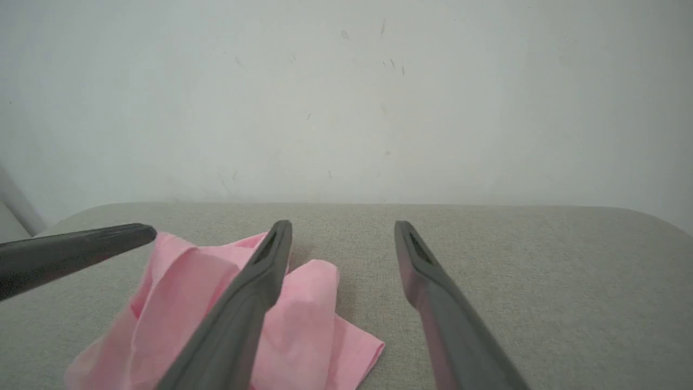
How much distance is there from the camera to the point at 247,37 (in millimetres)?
467

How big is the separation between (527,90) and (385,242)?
368 mm

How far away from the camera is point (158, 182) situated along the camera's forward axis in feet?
2.21

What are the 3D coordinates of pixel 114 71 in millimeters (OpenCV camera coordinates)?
(-481, -257, 534)

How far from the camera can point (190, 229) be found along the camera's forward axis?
0.40m

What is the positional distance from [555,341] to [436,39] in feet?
1.42

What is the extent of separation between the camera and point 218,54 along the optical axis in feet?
1.61

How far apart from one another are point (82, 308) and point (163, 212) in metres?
0.23

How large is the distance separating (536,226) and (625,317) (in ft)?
0.50

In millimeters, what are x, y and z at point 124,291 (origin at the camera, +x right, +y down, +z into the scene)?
(-248, 109, 292)

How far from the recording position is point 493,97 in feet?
1.51

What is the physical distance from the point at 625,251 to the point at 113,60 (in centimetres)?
91.1

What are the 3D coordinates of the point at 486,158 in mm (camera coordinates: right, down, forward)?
(279, -70, 521)

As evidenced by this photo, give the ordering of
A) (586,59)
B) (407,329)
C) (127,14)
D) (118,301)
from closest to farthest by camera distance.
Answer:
(407,329), (118,301), (586,59), (127,14)

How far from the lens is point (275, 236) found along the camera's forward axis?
3.87 inches

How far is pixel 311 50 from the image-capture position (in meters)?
0.46

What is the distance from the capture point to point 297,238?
36.3 centimetres

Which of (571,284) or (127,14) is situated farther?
(127,14)

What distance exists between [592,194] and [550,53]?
1.003 feet

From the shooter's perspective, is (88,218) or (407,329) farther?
(88,218)

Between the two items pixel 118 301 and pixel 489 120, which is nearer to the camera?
pixel 118 301

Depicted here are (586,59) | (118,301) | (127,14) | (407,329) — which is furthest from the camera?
(127,14)

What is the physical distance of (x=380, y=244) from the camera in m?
0.34
